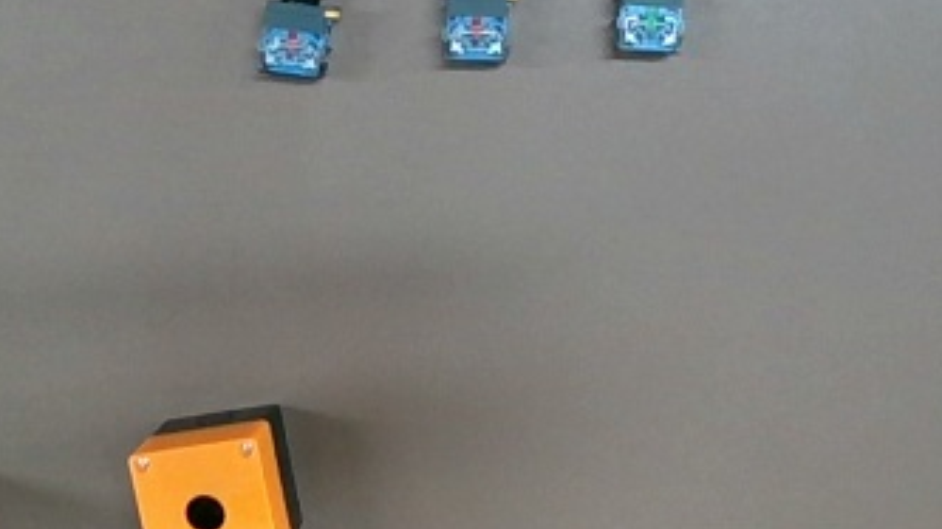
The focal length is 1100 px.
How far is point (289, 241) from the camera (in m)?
0.634
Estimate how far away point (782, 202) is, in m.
0.624
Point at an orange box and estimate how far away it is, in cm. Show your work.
Location: (210, 479)
Opposite edges: (138, 509), (292, 487)
Size in the image = sqrt((292 - 138)^2 + (509 - 487)^2) = 156 px
Physical size ≈ 8.3 cm
Depth = focal length * physical size / size in the image = 1100 * 8.3 / 156 = 58.5 cm
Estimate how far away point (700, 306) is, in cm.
63.3
